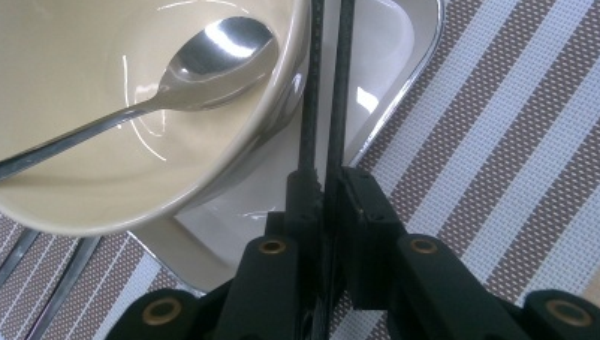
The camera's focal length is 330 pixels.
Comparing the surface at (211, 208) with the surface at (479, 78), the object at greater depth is the surface at (211, 208).
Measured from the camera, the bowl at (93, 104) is 13.8 centimetres away.
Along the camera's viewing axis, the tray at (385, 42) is 13.5 centimetres out.
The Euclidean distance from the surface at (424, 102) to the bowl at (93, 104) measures 13.8 centimetres.
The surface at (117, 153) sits 13.3 centimetres from the camera.
